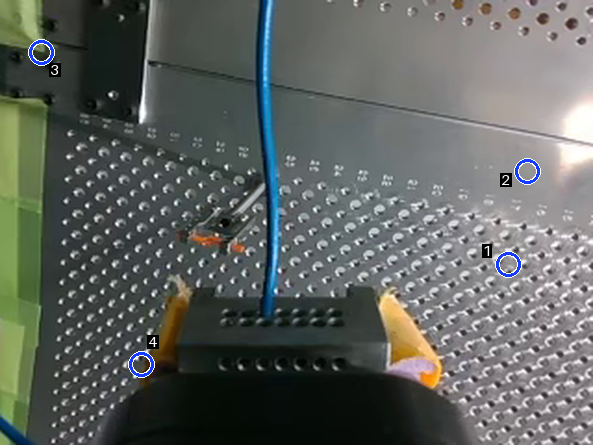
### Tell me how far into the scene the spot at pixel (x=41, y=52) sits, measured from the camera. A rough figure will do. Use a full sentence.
The image puts the spot at pixel (x=41, y=52) at a depth of 46 centimetres.

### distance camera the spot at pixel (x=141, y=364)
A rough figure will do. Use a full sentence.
The camera is separated from the spot at pixel (x=141, y=364) by 53 centimetres.

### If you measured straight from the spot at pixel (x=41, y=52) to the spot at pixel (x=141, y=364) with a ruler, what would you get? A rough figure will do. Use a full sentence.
The Euclidean distance from the spot at pixel (x=41, y=52) to the spot at pixel (x=141, y=364) measures 29 centimetres.

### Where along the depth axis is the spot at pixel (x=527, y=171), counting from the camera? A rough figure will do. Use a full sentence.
By my estimate, the spot at pixel (x=527, y=171) is 44 centimetres from the camera.

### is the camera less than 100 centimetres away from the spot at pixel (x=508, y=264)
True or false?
true

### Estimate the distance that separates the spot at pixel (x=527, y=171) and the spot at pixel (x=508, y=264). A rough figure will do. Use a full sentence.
The 3D distance between the spot at pixel (x=527, y=171) and the spot at pixel (x=508, y=264) comes to 8 centimetres.

